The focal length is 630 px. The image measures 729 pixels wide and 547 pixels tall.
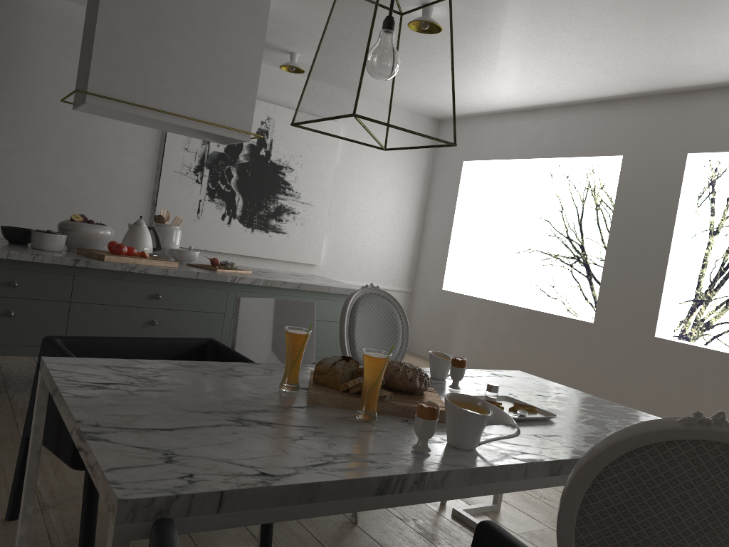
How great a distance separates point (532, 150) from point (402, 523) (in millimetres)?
3869

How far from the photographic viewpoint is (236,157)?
528 cm

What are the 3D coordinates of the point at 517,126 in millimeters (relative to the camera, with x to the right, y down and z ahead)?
(1346, -1296, 5566)

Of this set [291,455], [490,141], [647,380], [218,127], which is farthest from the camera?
[490,141]

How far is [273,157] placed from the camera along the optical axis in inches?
215

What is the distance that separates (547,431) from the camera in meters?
1.66

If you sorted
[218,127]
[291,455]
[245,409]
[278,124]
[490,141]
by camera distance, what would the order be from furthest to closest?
[490,141] > [278,124] > [218,127] > [245,409] > [291,455]

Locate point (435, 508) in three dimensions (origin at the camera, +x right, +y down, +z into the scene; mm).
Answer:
(282, 937, 2513)

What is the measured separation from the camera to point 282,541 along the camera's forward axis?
2.05 meters

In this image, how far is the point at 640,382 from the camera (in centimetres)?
436

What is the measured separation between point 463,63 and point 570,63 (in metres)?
0.75

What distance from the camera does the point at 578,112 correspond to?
504 cm

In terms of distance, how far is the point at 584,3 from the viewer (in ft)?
10.5

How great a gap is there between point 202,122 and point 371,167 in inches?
109

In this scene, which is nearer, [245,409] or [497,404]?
[245,409]

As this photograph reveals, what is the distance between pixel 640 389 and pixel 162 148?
156 inches

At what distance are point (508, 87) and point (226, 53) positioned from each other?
91.8 inches

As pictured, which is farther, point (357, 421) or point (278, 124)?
point (278, 124)

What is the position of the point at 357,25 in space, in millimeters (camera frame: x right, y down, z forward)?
(-16, -575, 1468)

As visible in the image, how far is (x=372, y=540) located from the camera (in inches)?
85.0

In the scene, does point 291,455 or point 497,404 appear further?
point 497,404

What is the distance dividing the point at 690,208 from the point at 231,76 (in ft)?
10.4

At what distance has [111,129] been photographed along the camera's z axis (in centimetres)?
475
